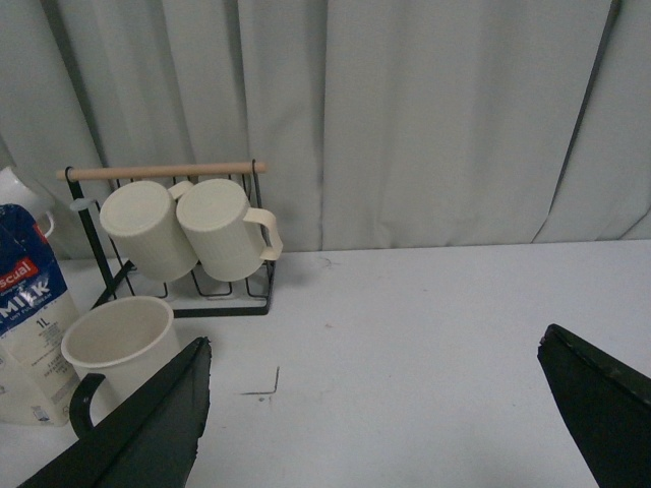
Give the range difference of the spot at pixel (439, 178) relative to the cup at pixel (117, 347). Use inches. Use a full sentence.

The difference in camera distance, the spot at pixel (439, 178) minus the cup at pixel (117, 347), is 6.1 inches.

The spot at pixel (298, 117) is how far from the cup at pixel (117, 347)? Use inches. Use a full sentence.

The 3D distance between the cup at pixel (117, 347) and the spot at pixel (298, 117) comes to 13.1 inches.

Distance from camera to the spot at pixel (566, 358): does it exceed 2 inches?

Yes

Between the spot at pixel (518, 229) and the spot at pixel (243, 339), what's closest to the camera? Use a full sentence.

Of the spot at pixel (518, 229) and the spot at pixel (243, 339), the one in front from the camera's view is the spot at pixel (243, 339).

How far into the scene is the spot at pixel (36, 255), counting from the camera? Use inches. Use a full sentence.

In this image, the depth of the spot at pixel (36, 255) is roughly 13.1 inches.

